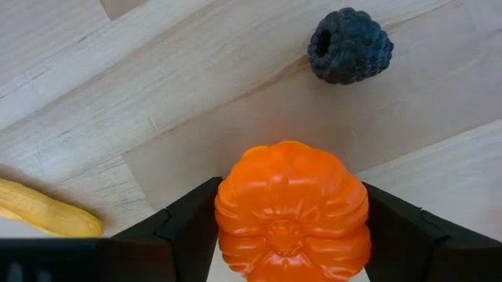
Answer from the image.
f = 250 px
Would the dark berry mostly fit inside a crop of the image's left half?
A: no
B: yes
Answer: A
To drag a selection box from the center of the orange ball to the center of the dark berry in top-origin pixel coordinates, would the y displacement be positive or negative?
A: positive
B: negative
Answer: B
